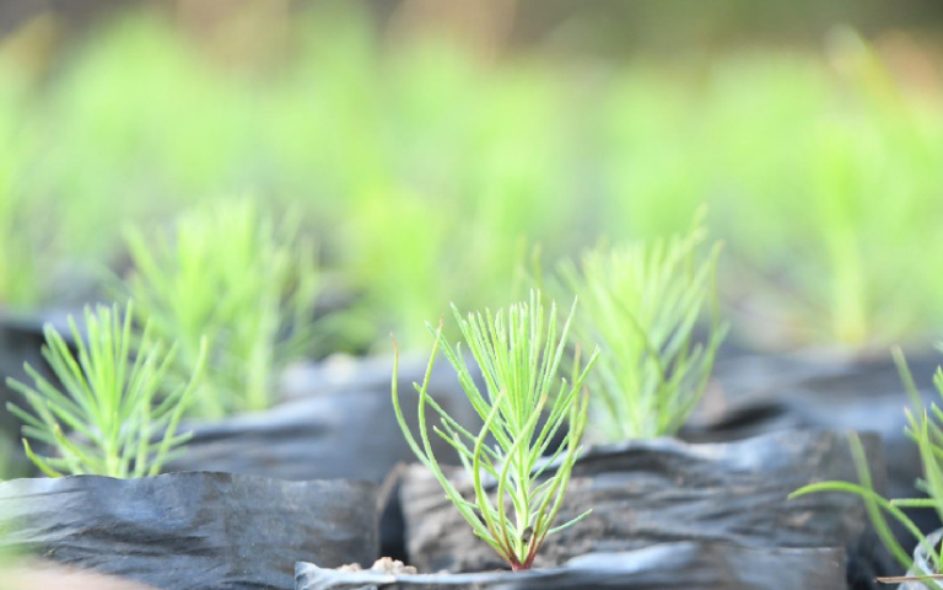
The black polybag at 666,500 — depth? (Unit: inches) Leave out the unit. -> 9.8
